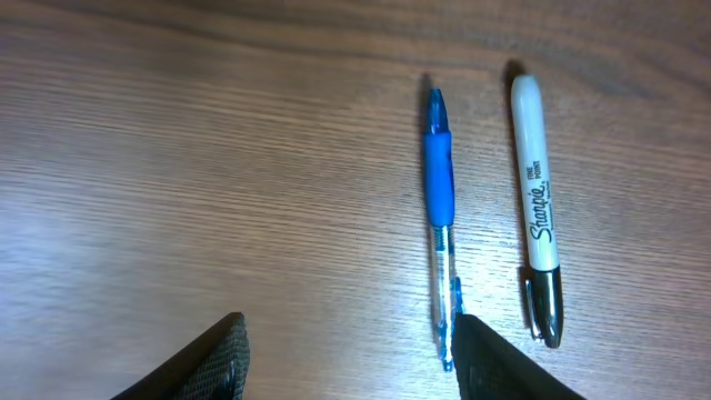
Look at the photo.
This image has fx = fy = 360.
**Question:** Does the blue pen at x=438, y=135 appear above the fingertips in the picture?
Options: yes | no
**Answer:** yes

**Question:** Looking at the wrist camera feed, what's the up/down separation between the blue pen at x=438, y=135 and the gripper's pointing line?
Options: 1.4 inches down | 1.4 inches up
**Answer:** 1.4 inches up

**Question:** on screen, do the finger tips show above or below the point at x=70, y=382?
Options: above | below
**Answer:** above

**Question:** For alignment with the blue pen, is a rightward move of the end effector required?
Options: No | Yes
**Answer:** Yes

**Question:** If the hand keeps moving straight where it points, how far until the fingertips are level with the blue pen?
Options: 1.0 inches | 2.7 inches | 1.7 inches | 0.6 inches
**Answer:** 2.7 inches

